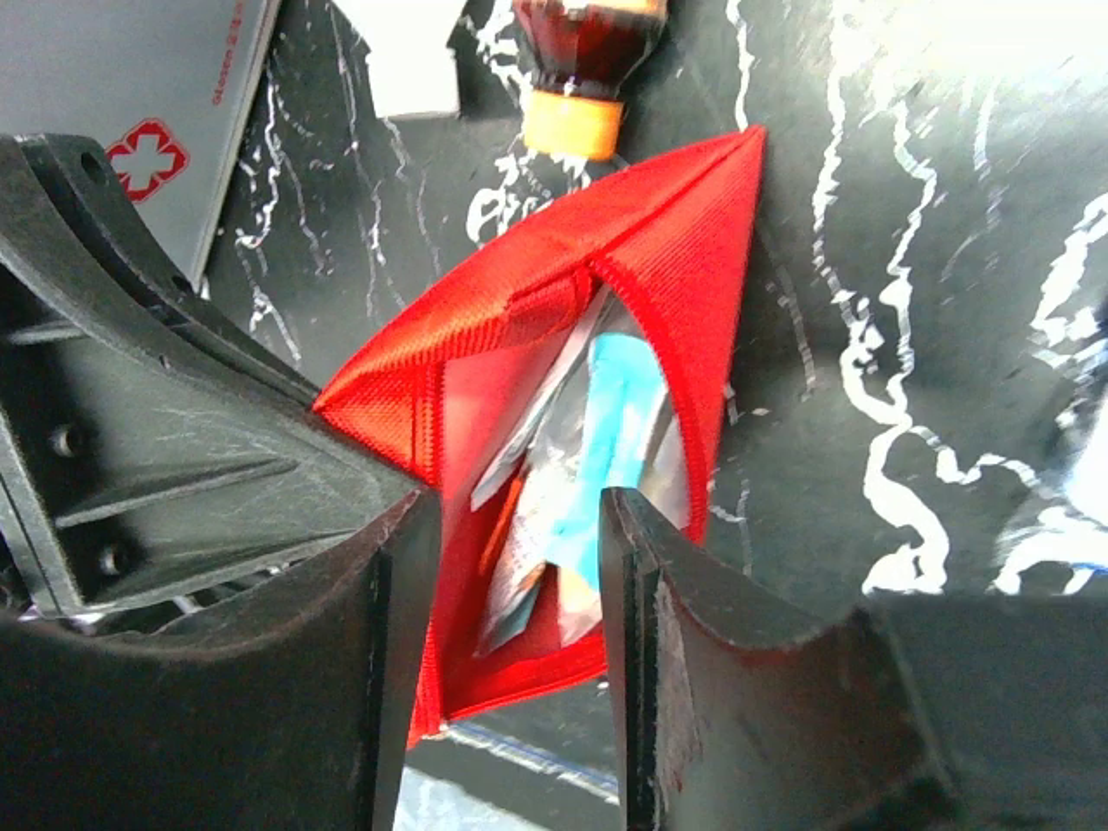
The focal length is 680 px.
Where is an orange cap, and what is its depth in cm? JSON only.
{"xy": [566, 125], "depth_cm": 20.0}
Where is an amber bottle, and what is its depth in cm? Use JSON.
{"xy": [586, 44], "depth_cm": 18.6}
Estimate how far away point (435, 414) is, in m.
0.163
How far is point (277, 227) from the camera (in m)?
0.320
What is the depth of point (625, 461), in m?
0.179
